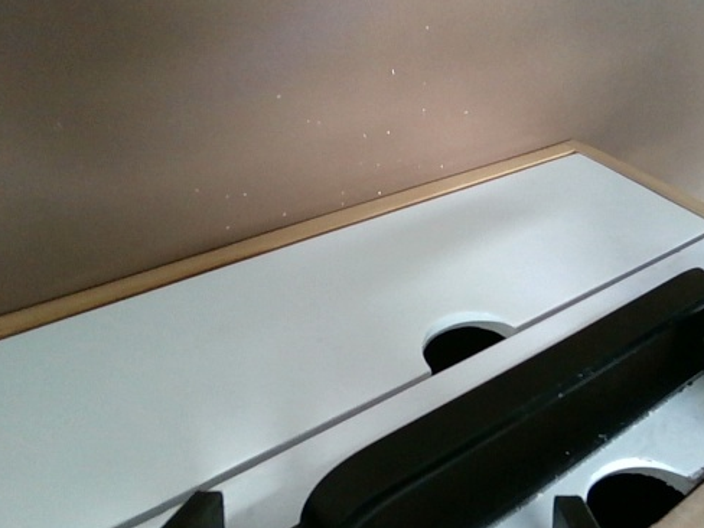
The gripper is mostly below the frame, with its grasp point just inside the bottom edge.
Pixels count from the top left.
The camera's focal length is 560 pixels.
Gripper-to-handle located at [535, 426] alignment offset, please.
(A) left 4.4 cm, then up 2.1 cm
(B) right 4.4 cm, then down 2.1 cm
(C) right 4.4 cm, then up 2.1 cm
(D) left 4.4 cm, then down 2.1 cm
Answer:
(C)
Tell me the along-axis distance from the gripper's tips to the handle. Give it in cm.
Answer:
0.8 cm.
